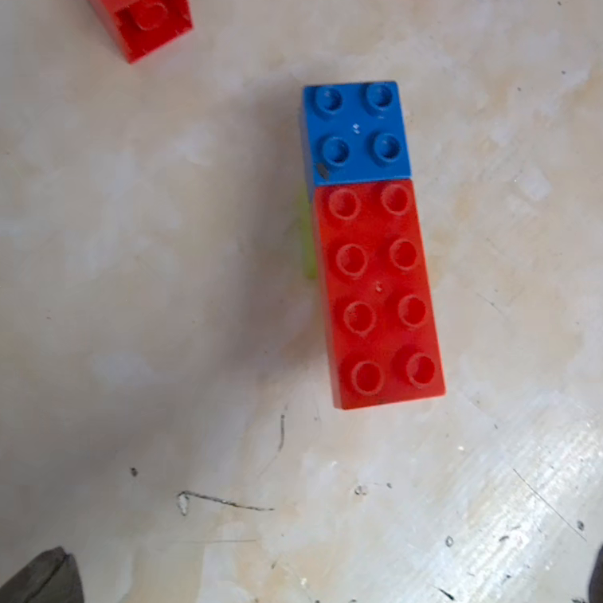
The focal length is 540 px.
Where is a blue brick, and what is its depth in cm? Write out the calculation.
Pixel: (354, 119)
Edges: (303, 142), (404, 130)
Size in pixels = √((404 − 303)² + (142 − 130)²) = 102 px
Physical size ≈ 3.3 cm
Depth = focal length × physical size ÷ size in pixels = 540 × 3.3 ÷ 102 = 17.5 cm
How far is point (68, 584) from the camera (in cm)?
9.3
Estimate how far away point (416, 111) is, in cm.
23.9
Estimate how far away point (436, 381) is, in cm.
15.5
